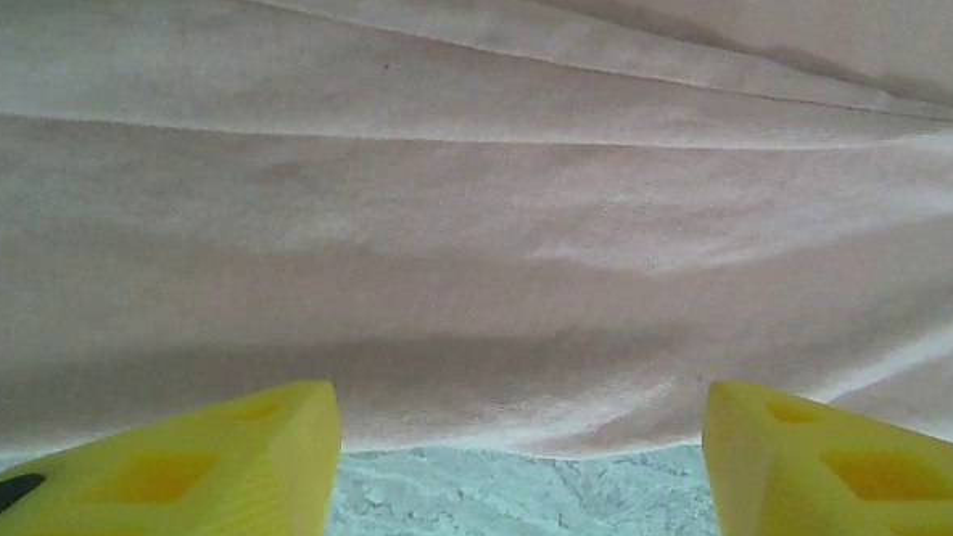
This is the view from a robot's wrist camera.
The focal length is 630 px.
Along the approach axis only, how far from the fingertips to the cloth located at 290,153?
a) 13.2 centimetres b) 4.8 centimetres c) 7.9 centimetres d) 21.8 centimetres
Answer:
b
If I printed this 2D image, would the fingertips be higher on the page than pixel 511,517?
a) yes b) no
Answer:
a
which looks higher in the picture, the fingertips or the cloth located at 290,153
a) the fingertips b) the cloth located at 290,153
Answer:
b
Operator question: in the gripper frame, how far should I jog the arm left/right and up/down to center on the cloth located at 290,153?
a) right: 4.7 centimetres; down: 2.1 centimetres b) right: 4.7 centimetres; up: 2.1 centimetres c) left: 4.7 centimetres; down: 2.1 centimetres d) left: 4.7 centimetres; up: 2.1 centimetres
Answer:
d
